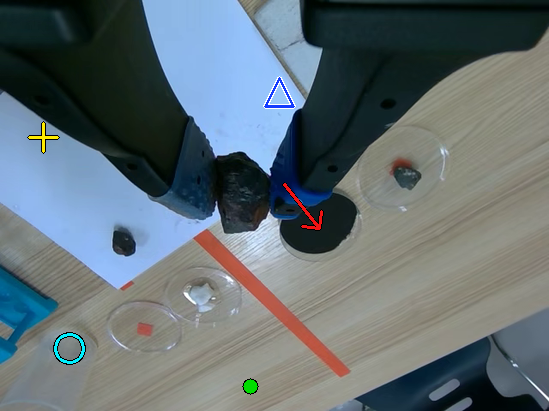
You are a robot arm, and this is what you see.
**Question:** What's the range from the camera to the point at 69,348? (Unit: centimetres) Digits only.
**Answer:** 40.1

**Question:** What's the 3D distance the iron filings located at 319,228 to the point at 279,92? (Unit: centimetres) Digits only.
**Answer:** 15.1

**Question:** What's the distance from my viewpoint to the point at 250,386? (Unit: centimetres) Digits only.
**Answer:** 50.2

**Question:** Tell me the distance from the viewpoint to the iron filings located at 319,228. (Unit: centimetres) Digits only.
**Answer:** 36.9

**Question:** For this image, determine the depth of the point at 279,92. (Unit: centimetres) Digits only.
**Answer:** 29.8

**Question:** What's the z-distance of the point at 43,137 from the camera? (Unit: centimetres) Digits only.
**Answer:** 30.4

